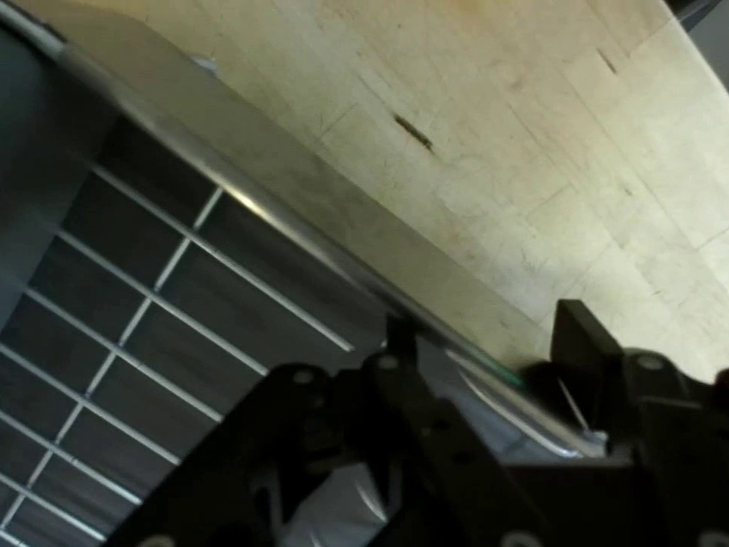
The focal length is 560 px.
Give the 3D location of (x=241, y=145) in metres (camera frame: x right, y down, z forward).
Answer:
(-0.033, -0.035, 0.152)

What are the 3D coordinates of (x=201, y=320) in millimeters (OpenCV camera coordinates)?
(-65, 19, 226)

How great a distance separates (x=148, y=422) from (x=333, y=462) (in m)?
0.153

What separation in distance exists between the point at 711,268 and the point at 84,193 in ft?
0.848

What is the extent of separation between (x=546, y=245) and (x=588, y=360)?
118mm

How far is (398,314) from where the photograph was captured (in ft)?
0.476

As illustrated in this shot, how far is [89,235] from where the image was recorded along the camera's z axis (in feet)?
0.704

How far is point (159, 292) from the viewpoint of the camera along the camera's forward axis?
223 mm

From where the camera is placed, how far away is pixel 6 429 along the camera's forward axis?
0.819 ft

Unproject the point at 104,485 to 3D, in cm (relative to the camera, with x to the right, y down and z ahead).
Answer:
(-11.8, 9.6, 25.6)

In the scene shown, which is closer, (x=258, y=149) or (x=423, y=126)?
(x=258, y=149)

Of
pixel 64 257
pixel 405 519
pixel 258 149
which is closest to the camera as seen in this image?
pixel 405 519

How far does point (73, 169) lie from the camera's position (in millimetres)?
188

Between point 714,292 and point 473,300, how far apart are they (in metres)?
0.128

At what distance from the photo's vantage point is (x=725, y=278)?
24.1 centimetres

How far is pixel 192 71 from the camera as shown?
0.668 ft

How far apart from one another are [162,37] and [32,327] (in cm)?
12.8

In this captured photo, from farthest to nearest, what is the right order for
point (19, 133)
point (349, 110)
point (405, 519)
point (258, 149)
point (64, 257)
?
point (349, 110) > point (64, 257) > point (258, 149) > point (19, 133) > point (405, 519)

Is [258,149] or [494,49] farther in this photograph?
[494,49]

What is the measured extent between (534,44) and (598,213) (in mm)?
76

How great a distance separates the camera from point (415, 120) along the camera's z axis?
23.7 centimetres

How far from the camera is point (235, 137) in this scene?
157 mm

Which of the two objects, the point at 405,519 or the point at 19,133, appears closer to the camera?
the point at 405,519
